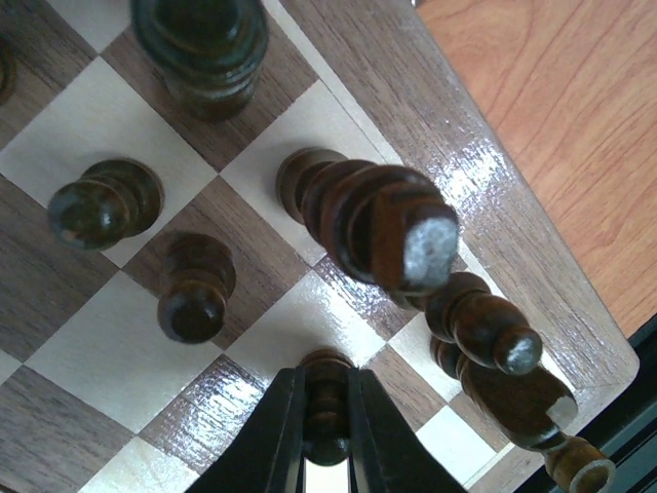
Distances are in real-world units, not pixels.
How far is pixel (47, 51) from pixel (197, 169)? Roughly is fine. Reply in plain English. Roughly 3 centimetres in a straight line.
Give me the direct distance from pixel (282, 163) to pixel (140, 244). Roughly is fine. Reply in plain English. It's about 4 centimetres.
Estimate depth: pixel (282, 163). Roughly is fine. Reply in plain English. Roughly 9 centimetres.
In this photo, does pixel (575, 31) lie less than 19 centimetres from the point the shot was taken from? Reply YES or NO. YES
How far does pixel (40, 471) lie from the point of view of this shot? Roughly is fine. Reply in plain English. Maybe 9 centimetres.
